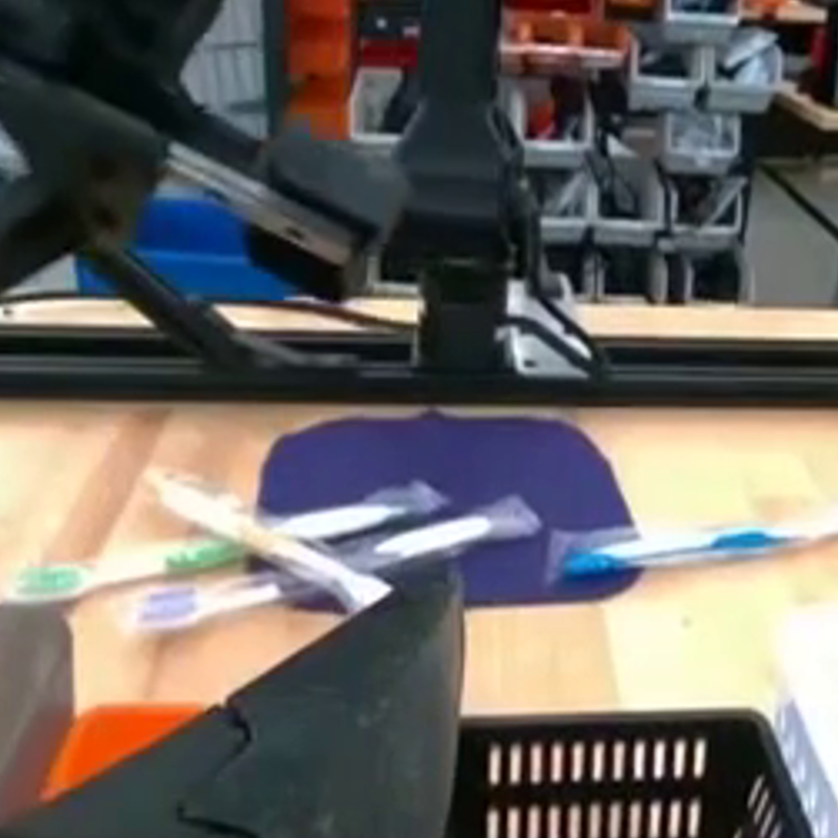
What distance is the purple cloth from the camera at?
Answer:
61.3 cm.
